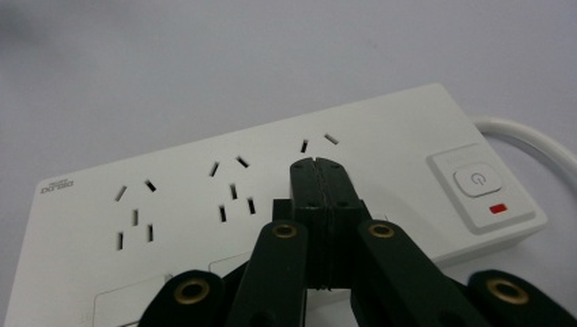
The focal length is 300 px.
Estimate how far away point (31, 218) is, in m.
0.130
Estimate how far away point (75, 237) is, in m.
0.124
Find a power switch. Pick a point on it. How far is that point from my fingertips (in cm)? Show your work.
Where the fingertips would meet: at (311, 186), depth ≈ 11.2 cm
Power switch: at (478, 179), depth ≈ 12.4 cm
Forward = object depth - fingertip depth = 12.4 - 11.2 = 1.2 cm
Right of the fingertips ≈ 7.2 cm
Down from the fingertips ≈ -0.2 cm
Straight-line distance = √(forward² + right² + down²) = √(1.2² + 7.2² + (-0.2)²) = 7.3 cm
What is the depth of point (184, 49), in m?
0.225
